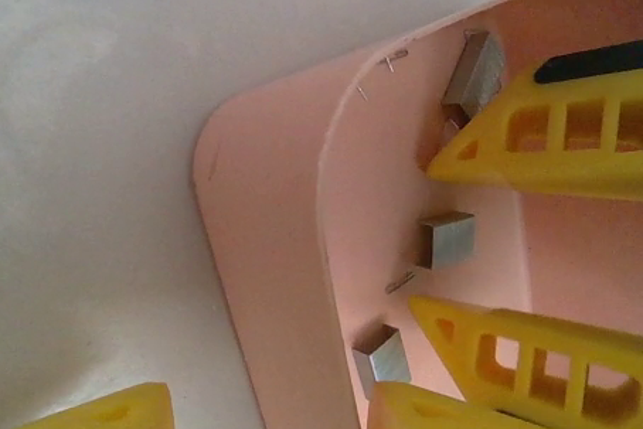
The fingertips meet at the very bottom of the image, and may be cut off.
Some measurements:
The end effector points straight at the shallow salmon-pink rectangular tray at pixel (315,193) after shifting 5mm to the right and 42mm up.
